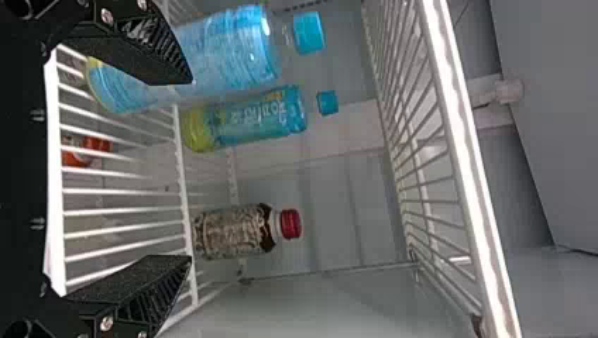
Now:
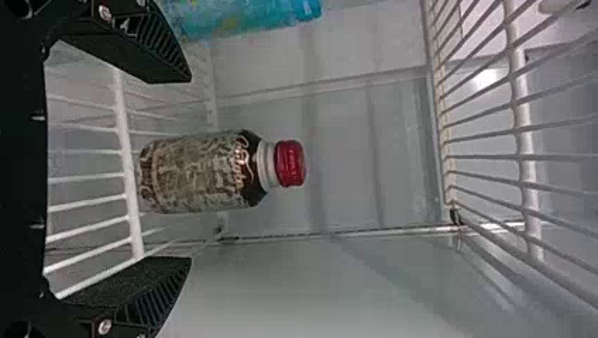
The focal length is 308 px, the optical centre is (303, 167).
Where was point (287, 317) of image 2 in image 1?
[291, 319]
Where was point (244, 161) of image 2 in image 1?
[262, 224]
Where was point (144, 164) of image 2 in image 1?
[198, 227]
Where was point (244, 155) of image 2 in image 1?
[261, 221]
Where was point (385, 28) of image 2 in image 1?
[355, 122]
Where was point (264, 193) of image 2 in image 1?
[274, 244]
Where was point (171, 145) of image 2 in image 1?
[214, 215]
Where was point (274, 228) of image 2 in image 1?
[281, 271]
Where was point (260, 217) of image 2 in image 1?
[270, 262]
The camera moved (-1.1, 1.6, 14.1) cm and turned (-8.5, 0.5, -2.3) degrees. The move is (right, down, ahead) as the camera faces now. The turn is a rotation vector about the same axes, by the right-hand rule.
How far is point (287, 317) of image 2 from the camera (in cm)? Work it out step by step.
Match in image 1: (291, 319)
Lens distortion: small
Corrected for the turn = (291, 319) rotated by (8.5, -0.5, 2.3) degrees = (284, 265)
Parallax in y = 265 − 317 = -52 px
Pixels from centre = 265 − 167 = 98 px
Depth = (focal length × move down − pixels from centre × move ahead) ÷ parallax = (308 × 1.6 − 98 × 14.1) ÷ (-52) = (492.8 − 1381.8) ÷ (-52) = -889 ÷ (-52) = 17.1 cm
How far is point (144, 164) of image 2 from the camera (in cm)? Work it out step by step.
Match in image 1: (198, 227)
Lens distortion: small
Corrected for the turn = (198, 227) rotated by (8.5, -0.5, 2.3) degrees = (195, 176)
Parallax in x = 195 − 144 = 51 px
Pixels from centre = 195 − 303 = -108 px
Depth = (focal length × move right − pixels from centre × move ahead) ÷ parallax = (308 × (-1.1) − (-108) × 14.1) ÷ 51 = (-338.8 − (-1522.8)) ÷ 51 = 1184 ÷ 51 = 23.2 cm
